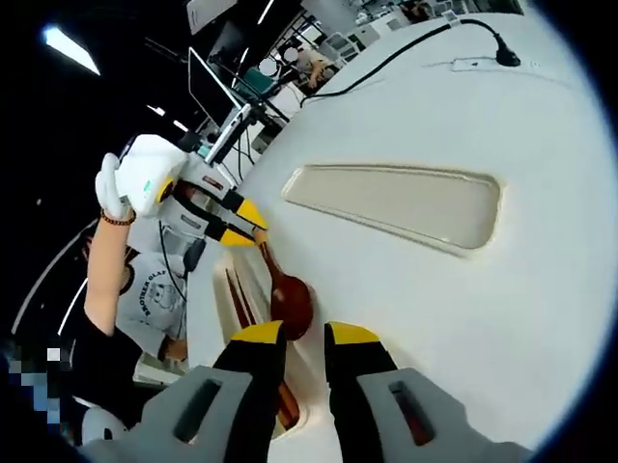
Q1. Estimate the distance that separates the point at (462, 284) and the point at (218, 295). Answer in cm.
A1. 25.7 cm

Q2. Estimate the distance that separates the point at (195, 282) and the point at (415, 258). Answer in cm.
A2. 43.7 cm

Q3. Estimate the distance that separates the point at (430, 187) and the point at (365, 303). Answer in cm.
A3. 8.6 cm

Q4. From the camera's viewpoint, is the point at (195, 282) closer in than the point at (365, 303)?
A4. no

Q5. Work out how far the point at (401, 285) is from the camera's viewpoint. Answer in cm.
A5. 10.2 cm

